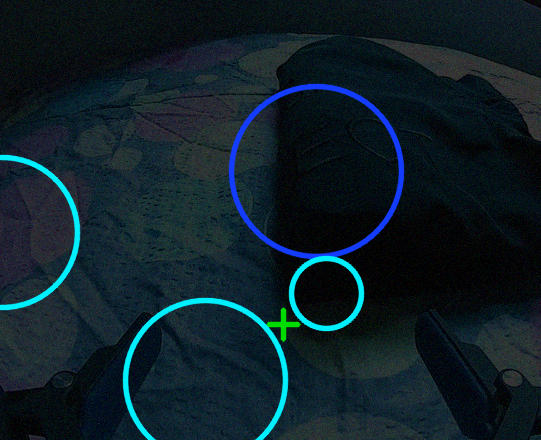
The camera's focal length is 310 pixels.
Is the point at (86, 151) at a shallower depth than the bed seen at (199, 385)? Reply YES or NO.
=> NO.
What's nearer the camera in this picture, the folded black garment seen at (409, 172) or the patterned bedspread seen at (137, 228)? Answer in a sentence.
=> For the folded black garment seen at (409, 172) versus the patterned bedspread seen at (137, 228), closer to the camera is the folded black garment.
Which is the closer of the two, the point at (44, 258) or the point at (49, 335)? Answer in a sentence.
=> Measured from the camera, the closer of the point at (44, 258) and the point at (49, 335) is the point at (49, 335).
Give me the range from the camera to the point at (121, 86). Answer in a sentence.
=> From where the picture was taken, the point at (121, 86) is about 0.450m away.
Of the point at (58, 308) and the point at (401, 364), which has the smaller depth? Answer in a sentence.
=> Between the point at (401, 364) and the point at (58, 308), the nearer to the camera turns out to be the point at (401, 364).
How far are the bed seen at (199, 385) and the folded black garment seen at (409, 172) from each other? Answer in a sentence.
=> The Euclidean distance from the bed seen at (199, 385) to the folded black garment seen at (409, 172) measures 0.148m.
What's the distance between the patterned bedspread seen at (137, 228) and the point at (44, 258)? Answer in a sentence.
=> The point at (44, 258) lies at a distance from the patterned bedspread seen at (137, 228) of about 0.086m.
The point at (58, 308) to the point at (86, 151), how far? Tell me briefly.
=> Straight-line distance, the point at (58, 308) to the point at (86, 151): 0.217m.
